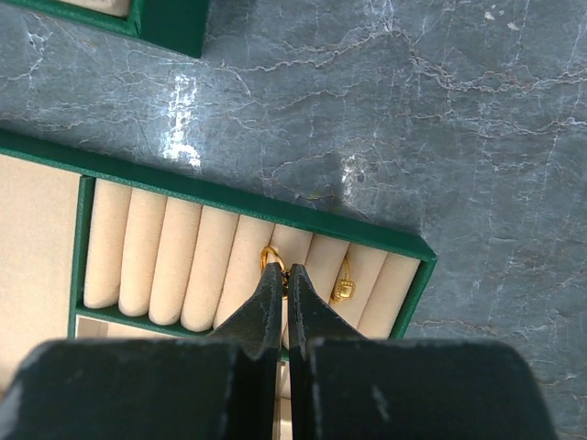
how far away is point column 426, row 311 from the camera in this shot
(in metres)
0.183 meters

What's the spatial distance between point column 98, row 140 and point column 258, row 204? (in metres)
0.078 meters

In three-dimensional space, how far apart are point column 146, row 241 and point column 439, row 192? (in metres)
0.132 meters

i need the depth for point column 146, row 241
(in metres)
0.154 meters

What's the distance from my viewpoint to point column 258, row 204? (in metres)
0.154 meters

